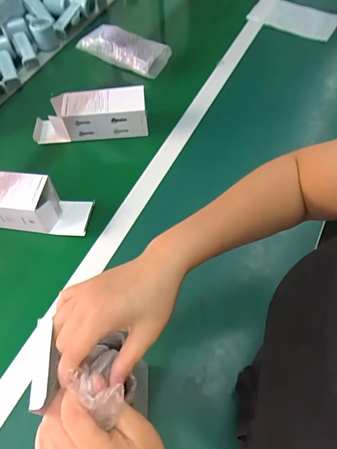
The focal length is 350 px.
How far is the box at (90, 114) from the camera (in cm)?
70.4
